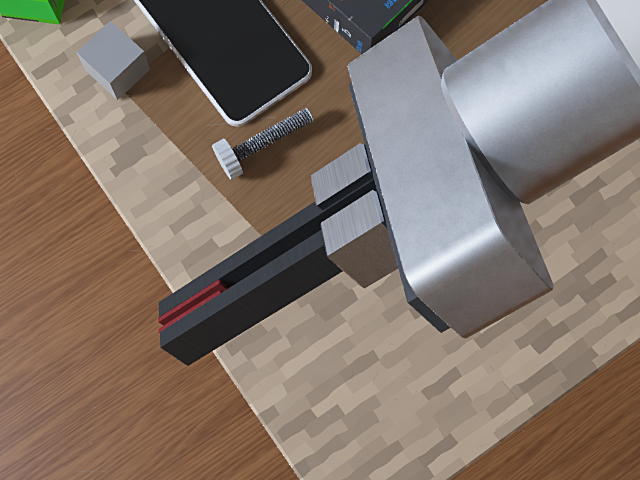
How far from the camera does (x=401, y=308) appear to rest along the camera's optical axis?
76.9cm

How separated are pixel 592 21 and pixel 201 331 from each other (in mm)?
201

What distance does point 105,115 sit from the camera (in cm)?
79.8

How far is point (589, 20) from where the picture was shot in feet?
1.22

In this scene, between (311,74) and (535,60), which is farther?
(311,74)

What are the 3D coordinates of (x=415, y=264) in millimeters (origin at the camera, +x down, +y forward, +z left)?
(8, 369, -33)

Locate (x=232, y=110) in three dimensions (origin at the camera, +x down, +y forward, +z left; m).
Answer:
(-0.096, 0.790, 0.065)

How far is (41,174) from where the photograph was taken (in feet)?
5.37

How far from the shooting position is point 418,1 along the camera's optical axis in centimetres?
79.8

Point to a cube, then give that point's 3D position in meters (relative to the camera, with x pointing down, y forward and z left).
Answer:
(114,60), at (-0.129, 0.769, 0.148)

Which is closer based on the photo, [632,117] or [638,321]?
[632,117]

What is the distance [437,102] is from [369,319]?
37.4 cm

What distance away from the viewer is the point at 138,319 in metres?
1.59

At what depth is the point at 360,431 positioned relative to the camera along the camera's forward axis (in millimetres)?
748

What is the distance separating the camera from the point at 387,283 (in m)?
0.77

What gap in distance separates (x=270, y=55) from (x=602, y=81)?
45.9 cm

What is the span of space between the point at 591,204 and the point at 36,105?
1099mm

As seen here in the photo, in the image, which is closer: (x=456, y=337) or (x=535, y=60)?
(x=535, y=60)
